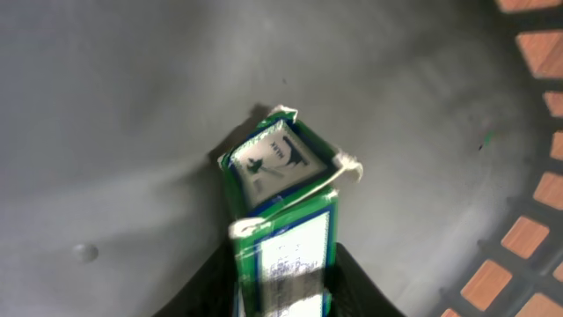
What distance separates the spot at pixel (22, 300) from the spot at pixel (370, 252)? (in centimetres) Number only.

12.6

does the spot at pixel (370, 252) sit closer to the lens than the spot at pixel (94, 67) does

No.

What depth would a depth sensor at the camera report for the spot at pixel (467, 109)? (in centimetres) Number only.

11.8

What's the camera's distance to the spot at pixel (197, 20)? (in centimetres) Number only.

6.7

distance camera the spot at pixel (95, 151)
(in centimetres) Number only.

6.9

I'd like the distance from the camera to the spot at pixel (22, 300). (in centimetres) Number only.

7.5

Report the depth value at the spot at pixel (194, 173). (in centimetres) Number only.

8.2

